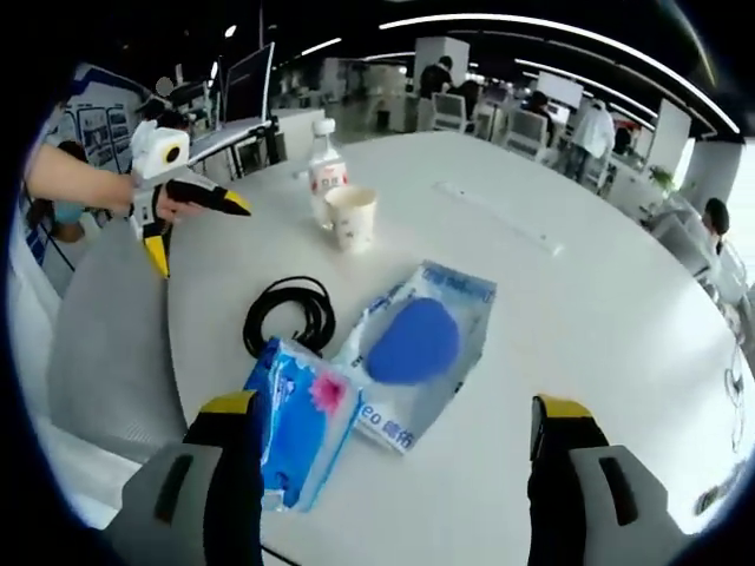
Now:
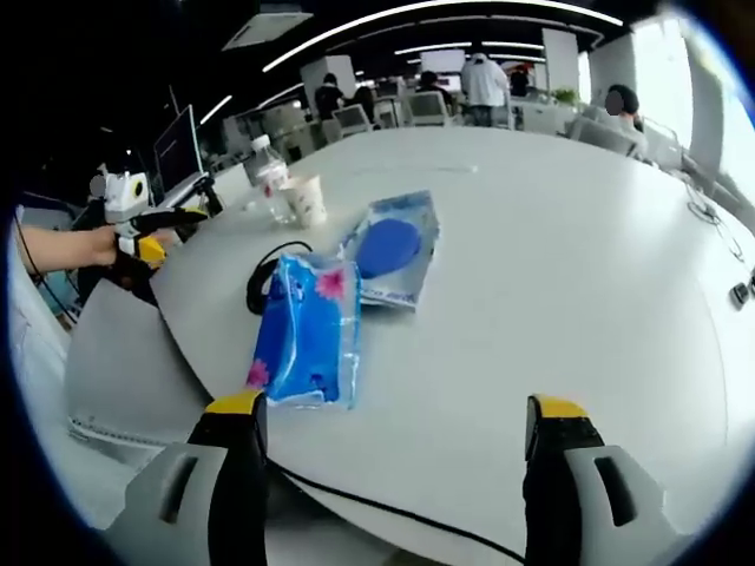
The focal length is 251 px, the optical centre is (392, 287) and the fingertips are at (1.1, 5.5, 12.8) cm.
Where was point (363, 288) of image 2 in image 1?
[363, 404]
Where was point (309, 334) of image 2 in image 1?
[287, 433]
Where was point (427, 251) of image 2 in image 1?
[454, 383]
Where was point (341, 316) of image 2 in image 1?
[326, 433]
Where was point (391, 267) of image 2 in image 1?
[408, 378]
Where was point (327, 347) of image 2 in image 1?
[301, 455]
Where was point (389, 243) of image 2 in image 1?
[420, 341]
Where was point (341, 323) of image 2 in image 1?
[323, 440]
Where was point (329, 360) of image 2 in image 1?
[299, 469]
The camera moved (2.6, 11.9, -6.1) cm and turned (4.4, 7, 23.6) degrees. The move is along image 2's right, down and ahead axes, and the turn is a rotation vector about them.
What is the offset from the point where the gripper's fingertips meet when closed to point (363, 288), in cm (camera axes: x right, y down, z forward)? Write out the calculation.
In image 1: (363, 404)
Lens distortion: small
With the camera's turn undone = (363, 404) rotated by (-4.4, -7, -23.6) degrees = (387, 438)
Shift in y = 438 - 288 = 150 px
Pixels from centre = 438 - 287 = 151 px
Depth = (focal length × move down - pixels from centre × move ahead) / shift = (251 × 11.9 - 151 × (-6.1)) / 150 = (2986.9 - (-921.1)) / 150 = 3908 / 150 = 26.1 cm
Right of the camera = (x - centre x) × depth / focal length = (363 - 392) × 26.1 / 251 = -3.0 cm
Down from the camera = (y - centre y) × depth / focal length = (288 - 287) × 26.1 / 251 = 0.1 cm
From the fingertips = (right, down, depth) - fingertips = (-3.0, 0.1, 26.1) - (1.1, 5.5, 12.8) = (-4.1, -5.4, 13.3) cm
Is that point where the fingertips would close? no
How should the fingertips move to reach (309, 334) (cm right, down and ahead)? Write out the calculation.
In image 1: (287, 433)
Lens distortion: too large to triangulate
Estimated depth ≈ 20.7 cm
Right of the camera ≈ -7.2 cm
Down from the camera ≈ 4.1 cm
From the fingertips = (right, down, depth) - fingertips = (-7.2, 4.1, 20.7) - (1.1, 5.5, 12.8) = (-8.3, -1.4, 7.9) cm
Is that point where the fingertips would close? no
